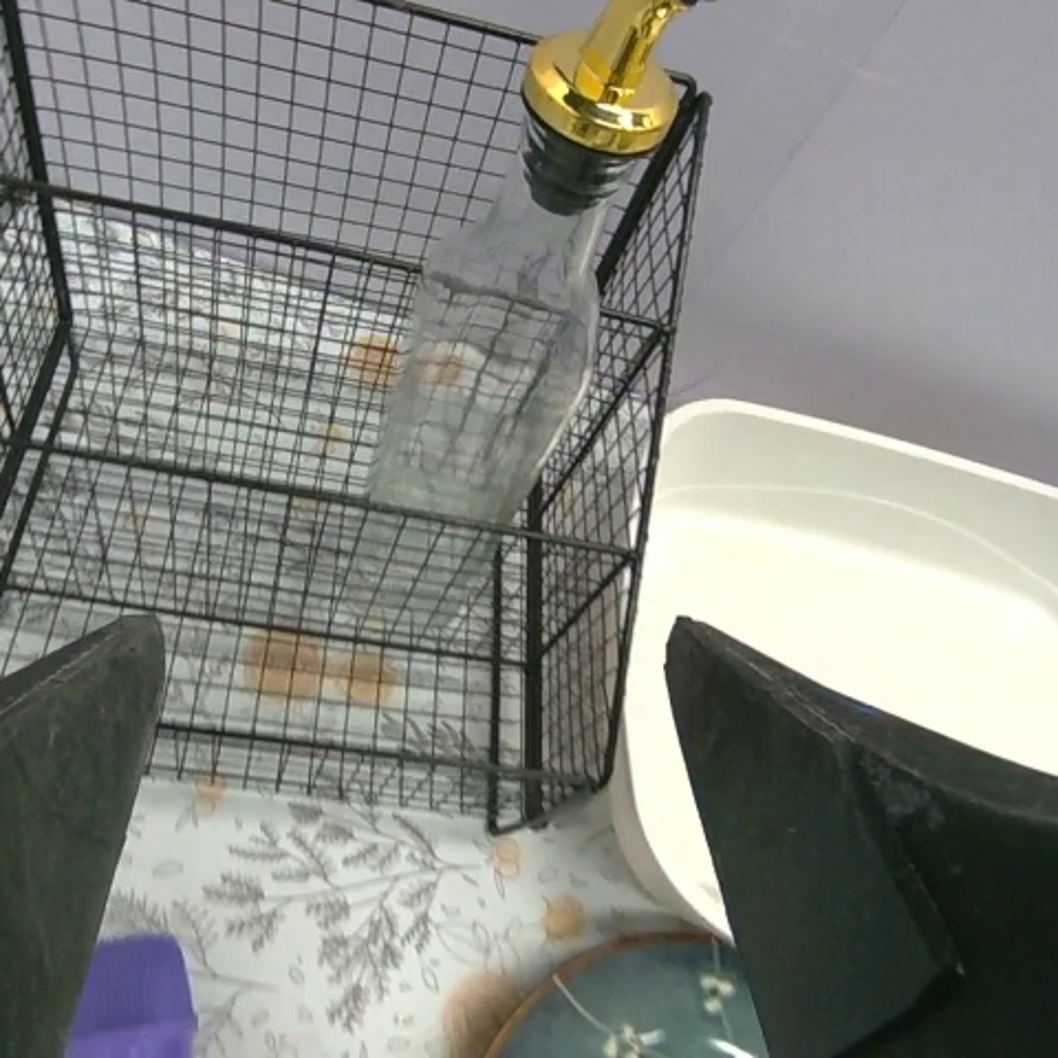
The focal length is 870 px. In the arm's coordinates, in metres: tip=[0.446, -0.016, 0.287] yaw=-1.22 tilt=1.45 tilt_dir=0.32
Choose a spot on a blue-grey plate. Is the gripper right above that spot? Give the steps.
Blue-grey plate: at (657, 992)
Spot straight below the gripper: (271, 905)
Gap right in the picture ≈ 0.164 m
Gap up in the picture ≈ -0.031 m
Picture right, in the arm's axes = (cos(yaw), sin(yaw)) = (cos(-1.22), sin(-1.22)) = (0.344, -0.939)
Picture up, in the arm's axes = (-sin(yaw), cos(yaw)) = (0.939, 0.344)
Move = gap right × picture right + gap up × picture up = 0.164 × (0.344, -0.939) + (-0.031) × (0.939, 0.344) = (0.027, -0.165) m
Goal = tip + move = (0.446, -0.016) + (0.027, -0.165) = (0.473, -0.181) m
Length of the move = √(0.027² + (-0.165)²) = 0.167 m
Lined up (within 0.02 m)? 0.167 ≥ 0.02, so no
